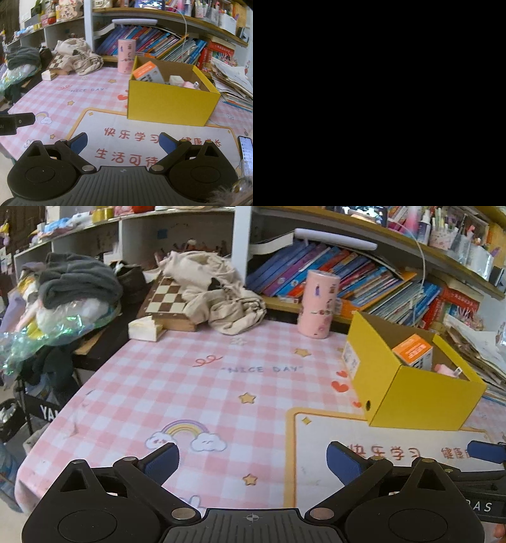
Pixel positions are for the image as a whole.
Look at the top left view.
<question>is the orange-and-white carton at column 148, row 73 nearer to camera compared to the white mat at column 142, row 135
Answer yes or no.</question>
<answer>Yes</answer>
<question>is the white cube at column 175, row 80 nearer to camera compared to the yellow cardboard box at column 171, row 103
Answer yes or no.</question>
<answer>No</answer>
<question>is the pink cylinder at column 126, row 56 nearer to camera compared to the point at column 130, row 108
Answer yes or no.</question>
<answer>No</answer>
